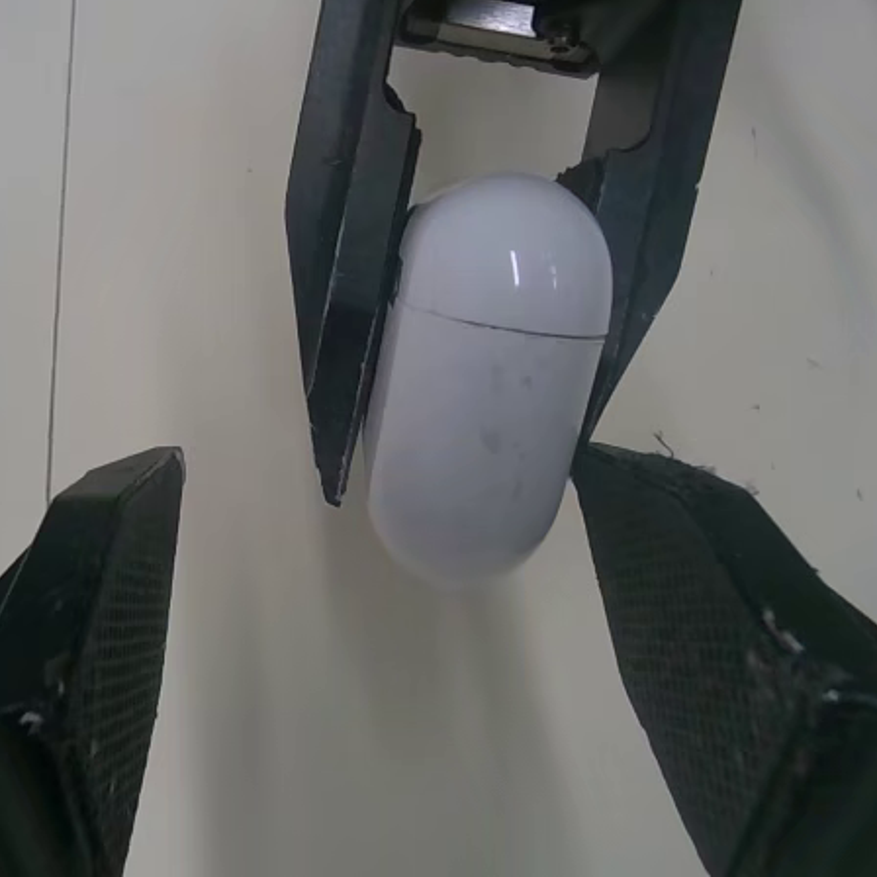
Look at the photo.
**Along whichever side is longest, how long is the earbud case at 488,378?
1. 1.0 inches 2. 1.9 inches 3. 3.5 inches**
2. 1.9 inches

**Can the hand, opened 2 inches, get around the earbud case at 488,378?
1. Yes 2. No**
1. Yes

